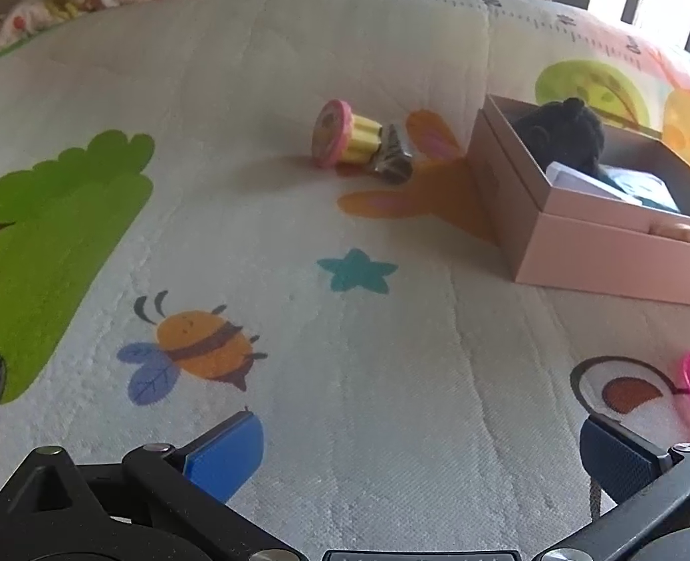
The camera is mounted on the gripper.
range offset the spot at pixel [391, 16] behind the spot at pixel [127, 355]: 25.3 centimetres
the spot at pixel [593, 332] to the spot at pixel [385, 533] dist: 18.3 centimetres
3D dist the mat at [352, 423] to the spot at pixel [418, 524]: 5.3 centimetres
